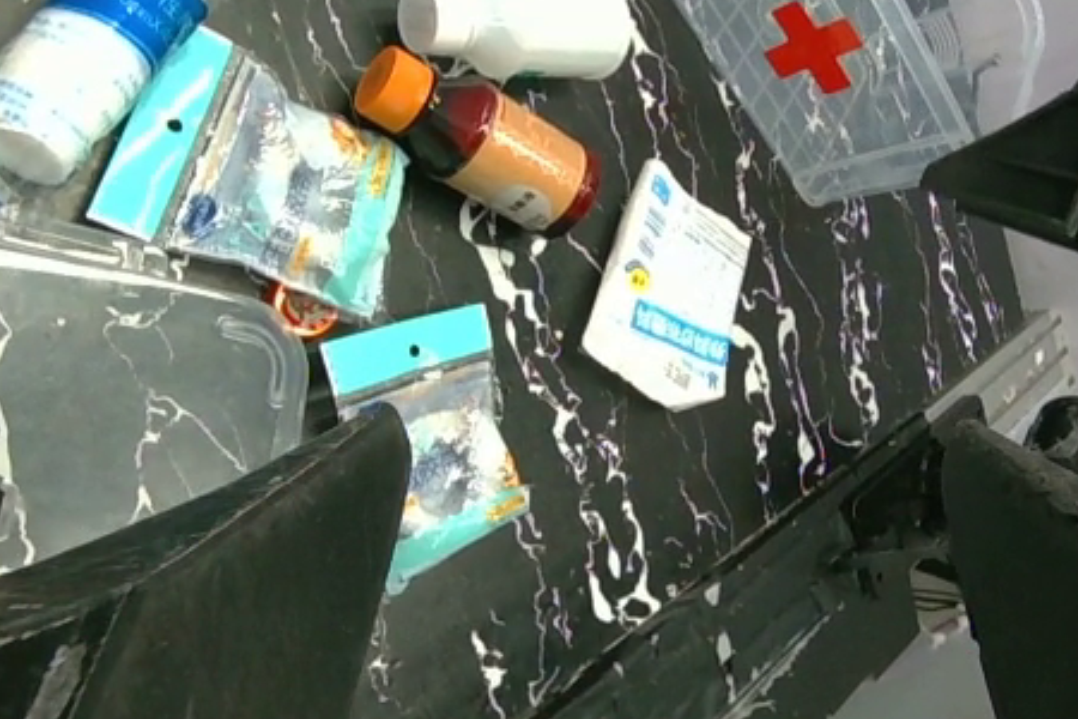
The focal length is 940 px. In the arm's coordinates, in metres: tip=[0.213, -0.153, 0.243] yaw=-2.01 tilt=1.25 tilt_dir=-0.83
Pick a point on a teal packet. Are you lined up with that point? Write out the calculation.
Teal packet: pixel (427, 365)
Spot straight below the gripper: (141, 458)
Offset right in the image ≈ 0.095 m
Offset up in the image ≈ 0.039 m
Image right, in the arm's axes = (cos(yaw), sin(yaw)) = (cos(-2.01), sin(-2.01)) = (-0.425, -0.905)
Image up, in the arm's axes = (-sin(yaw), cos(yaw)) = (0.905, -0.425)
Move = offset right × image right + offset up × image up = 0.095 × (-0.425, -0.905) + 0.039 × (0.905, -0.425) = (-0.005, -0.103) m
New position = tip + move = (0.213, -0.153) + (-0.005, -0.103) = (0.208, -0.256) m
Distance to move = √((-0.005)² + (-0.103)²) = 0.103 m
Lined up (within 0.02 m)? 0.103 ≥ 0.02, so no
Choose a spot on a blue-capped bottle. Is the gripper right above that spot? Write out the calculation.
Blue-capped bottle: pixel (61, 87)
Spot straight below the gripper: (141, 458)
Offset right in the image ≈ -0.044 m
Offset up in the image ≈ 0.101 m
Image right, in the arm's axes = (cos(yaw), sin(yaw)) = (cos(-2.01), sin(-2.01)) = (-0.425, -0.905)
Image up, in the arm's axes = (-sin(yaw), cos(yaw)) = (0.905, -0.425)
Move = offset right × image right + offset up × image up = -0.044 × (-0.425, -0.905) + 0.101 × (0.905, -0.425) = (0.110, -0.003) m
New position = tip + move = (0.213, -0.153) + (0.110, -0.003) = (0.323, -0.156) m
Distance to move = √(0.110² + (-0.003)²) = 0.110 m
Lined up (within 0.02 m)? 0.110 ≥ 0.02, so no
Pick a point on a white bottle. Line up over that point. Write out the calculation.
White bottle: pixel (513, 22)
Spot straight below the gripper: (141, 458)
Offset right in the image ≈ 0.106 m
Offset up in the image ≈ 0.178 m
Image right, in the arm's axes = (cos(yaw), sin(yaw)) = (cos(-2.01), sin(-2.01)) = (-0.425, -0.905)
Image up, in the arm's axes = (-sin(yaw), cos(yaw)) = (0.905, -0.425)
Move = offset right × image right + offset up × image up = 0.106 × (-0.425, -0.905) + 0.178 × (0.905, -0.425) = (0.116, -0.172) m
New position = tip + move = (0.213, -0.153) + (0.116, -0.172) = (0.329, -0.325) m
Distance to move = √(0.116² + (-0.172)²) = 0.207 m
Lined up to begin with (within 0.02 m)? 0.207 ≥ 0.02, so no
